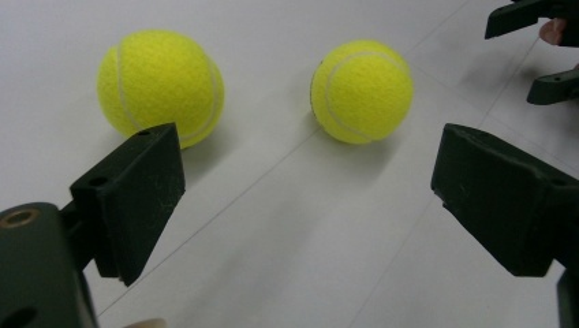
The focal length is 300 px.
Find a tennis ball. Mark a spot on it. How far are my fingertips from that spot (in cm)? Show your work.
Where the fingertips would meet: pixel (302, 151), depth ≈ 10.8 cm
Tennis ball: pixel (361, 94), depth ≈ 16.9 cm
Ahead = object depth − fingertip depth = 16.9 − 10.8 = 6.1 cm
Right of the fingertips ≈ 3.6 cm
Down from the fingertips ≈ -3.5 cm
Total distance = √(ahead² + right² + down²) = √(6.1² + 3.6² + (-3.5)²) = 7.9 cm
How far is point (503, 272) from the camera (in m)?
0.183
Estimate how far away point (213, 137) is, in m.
0.199
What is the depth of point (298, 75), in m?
0.247
